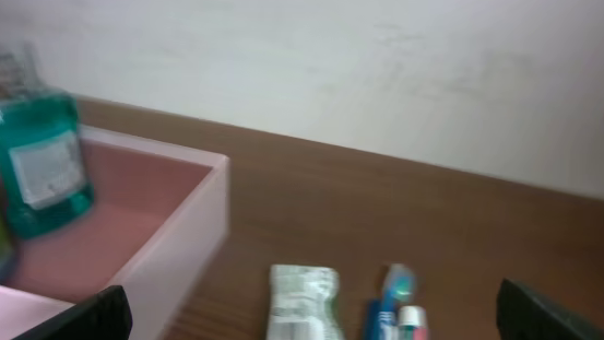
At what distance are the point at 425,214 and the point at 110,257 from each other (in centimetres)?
37.4

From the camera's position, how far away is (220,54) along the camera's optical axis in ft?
1.98

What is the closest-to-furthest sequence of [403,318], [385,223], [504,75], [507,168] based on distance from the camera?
1. [403,318]
2. [385,223]
3. [504,75]
4. [507,168]

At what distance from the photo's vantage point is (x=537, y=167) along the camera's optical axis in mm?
588

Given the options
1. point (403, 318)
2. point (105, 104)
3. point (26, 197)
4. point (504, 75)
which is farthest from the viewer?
point (105, 104)

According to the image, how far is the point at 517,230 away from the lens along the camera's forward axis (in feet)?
1.54

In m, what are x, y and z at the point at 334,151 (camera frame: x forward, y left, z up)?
(0.615, -0.057, 0.032)

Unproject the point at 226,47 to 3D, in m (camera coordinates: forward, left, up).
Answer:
(0.597, 0.127, 0.206)

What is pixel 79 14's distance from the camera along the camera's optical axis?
62.1cm

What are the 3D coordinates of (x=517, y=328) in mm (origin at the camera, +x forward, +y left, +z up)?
(84, -52, -38)

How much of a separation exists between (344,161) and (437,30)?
24.0 cm

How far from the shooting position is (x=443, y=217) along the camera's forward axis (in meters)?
0.47

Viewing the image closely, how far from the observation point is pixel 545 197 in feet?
1.86

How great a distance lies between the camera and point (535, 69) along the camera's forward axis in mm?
523

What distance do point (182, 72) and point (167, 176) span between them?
0.33 meters

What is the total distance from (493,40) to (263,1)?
13.72 inches

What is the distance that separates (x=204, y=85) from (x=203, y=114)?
54 mm

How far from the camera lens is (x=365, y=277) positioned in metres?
0.35

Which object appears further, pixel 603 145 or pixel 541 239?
pixel 603 145

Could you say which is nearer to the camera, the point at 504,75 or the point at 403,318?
the point at 403,318

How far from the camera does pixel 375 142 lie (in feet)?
2.04

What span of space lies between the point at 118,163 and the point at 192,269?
0.481 feet

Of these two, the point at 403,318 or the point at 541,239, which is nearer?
the point at 403,318
